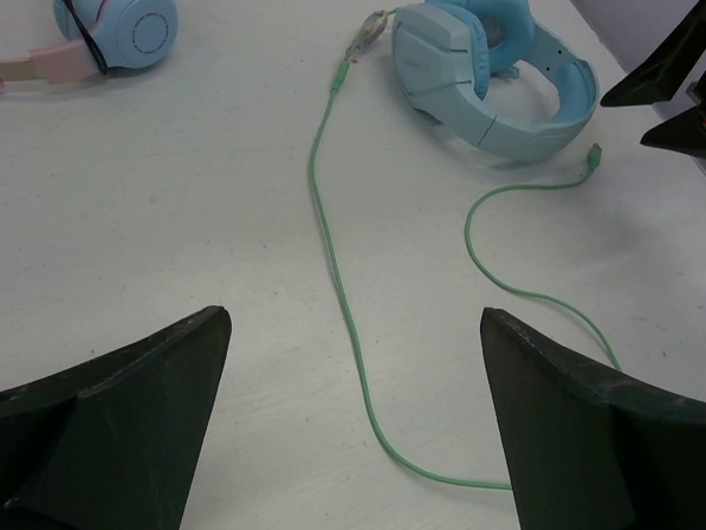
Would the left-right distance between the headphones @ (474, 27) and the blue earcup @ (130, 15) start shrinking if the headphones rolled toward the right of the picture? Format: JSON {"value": "no"}
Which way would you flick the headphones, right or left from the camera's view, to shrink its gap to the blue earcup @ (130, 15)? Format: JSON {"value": "left"}
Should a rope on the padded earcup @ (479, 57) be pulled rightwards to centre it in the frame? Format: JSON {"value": "no"}
